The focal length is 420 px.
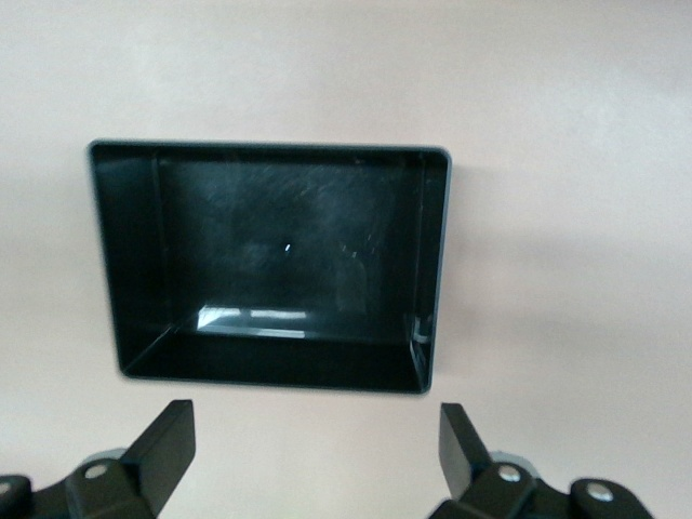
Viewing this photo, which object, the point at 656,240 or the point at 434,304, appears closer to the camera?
the point at 434,304

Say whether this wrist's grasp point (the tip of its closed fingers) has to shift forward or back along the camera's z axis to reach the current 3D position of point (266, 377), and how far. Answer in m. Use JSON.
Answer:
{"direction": "forward", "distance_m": 0.270}

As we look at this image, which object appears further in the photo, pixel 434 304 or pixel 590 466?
pixel 590 466

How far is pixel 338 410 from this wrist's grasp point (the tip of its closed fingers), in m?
0.405

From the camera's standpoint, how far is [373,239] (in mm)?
480

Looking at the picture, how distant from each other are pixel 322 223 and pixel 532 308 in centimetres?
26.6

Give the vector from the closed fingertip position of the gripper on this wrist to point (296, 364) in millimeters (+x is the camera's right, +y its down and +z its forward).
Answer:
(-46, 54, 296)

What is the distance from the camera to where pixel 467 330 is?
0.505 meters

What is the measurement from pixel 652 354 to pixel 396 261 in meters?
0.332

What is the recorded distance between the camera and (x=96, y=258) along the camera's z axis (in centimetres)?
50.6

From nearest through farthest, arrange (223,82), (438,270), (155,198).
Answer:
(438,270)
(223,82)
(155,198)

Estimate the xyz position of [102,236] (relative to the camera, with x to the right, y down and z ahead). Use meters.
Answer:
(-0.235, -0.024, 0.395)

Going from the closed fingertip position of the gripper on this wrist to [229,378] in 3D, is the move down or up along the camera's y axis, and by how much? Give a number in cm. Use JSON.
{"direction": "down", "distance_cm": 6.2}

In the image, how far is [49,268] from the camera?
0.512 meters

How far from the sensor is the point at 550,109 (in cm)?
43.3

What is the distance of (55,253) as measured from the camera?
0.506 metres

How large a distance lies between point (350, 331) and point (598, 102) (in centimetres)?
36.8

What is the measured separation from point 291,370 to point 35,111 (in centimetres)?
40.4

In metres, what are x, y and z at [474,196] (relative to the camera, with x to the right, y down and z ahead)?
(0.138, -0.072, 0.462)

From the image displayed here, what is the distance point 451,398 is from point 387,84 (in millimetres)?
382

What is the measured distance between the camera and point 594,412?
525 mm

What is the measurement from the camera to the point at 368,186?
46.3 cm

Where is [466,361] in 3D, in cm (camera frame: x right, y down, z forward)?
(14.6, 12.4, 51.6)

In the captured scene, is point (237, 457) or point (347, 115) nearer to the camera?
point (347, 115)

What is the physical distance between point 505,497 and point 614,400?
53.2 cm

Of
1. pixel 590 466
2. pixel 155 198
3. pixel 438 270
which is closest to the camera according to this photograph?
pixel 438 270

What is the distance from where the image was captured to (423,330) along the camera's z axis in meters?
0.472
